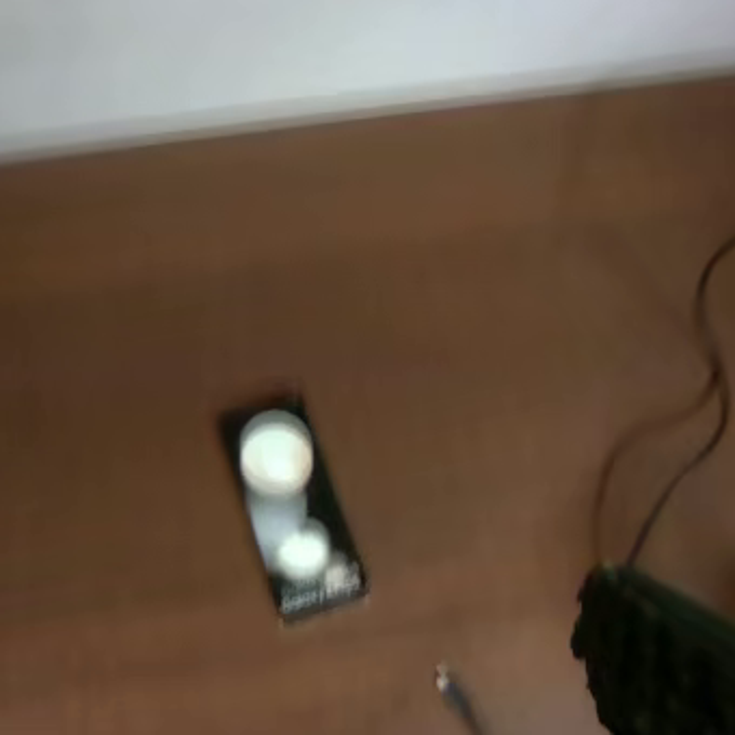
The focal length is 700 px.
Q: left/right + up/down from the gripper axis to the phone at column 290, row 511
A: right by 15mm / down by 274mm
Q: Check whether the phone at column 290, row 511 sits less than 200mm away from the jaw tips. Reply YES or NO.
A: NO
